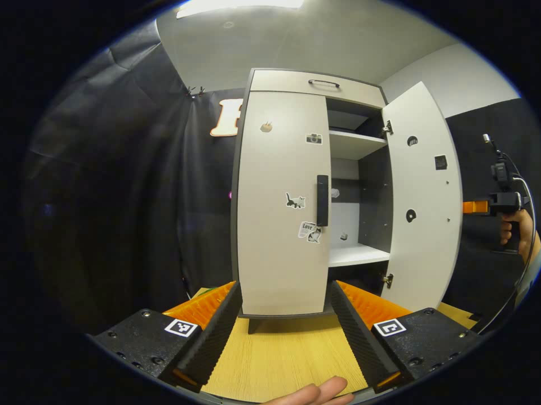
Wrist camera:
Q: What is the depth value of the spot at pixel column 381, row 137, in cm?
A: 54.1 cm
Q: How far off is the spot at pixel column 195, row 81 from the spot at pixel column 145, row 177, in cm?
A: 140.3 cm
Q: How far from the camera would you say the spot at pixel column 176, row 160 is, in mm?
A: 886 mm
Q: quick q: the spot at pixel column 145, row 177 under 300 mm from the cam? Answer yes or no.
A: No
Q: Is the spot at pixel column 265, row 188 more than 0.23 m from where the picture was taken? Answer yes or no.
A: Yes
